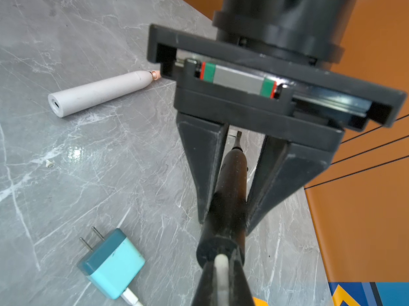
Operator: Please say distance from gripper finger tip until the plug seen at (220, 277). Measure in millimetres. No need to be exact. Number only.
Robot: 14
